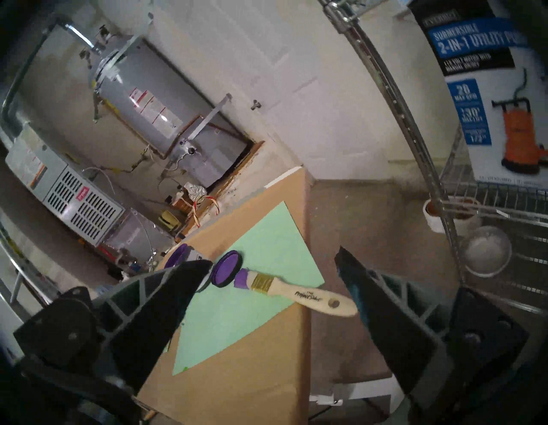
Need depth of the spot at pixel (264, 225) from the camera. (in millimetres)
403 millimetres
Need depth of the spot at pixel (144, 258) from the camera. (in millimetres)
1642 millimetres
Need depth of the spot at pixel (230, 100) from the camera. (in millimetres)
1663 millimetres
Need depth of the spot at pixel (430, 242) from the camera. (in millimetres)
870 millimetres
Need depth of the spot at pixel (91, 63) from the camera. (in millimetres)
1441 millimetres
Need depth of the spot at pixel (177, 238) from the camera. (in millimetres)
1610 millimetres
